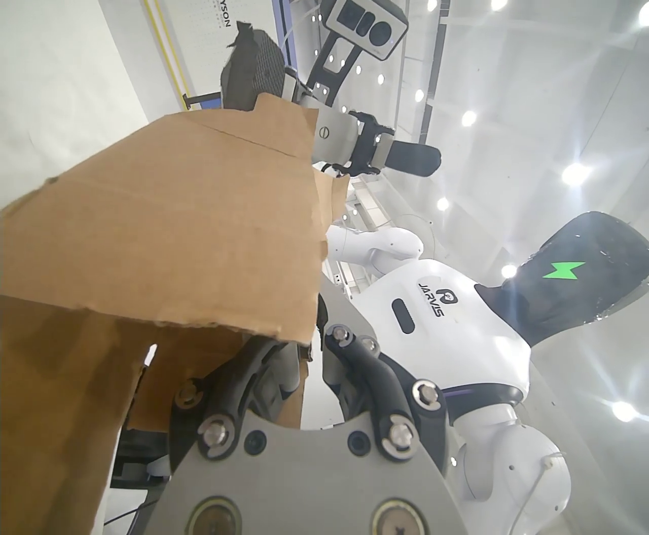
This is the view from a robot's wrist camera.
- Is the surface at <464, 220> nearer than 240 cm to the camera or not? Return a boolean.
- false
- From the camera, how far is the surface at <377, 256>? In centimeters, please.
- 61.8 cm
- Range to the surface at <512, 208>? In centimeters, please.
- 379.3 cm
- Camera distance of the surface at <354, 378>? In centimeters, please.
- 7.8 cm
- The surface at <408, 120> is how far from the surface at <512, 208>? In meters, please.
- 2.931 m
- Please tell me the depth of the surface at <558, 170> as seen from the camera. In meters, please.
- 3.099 m
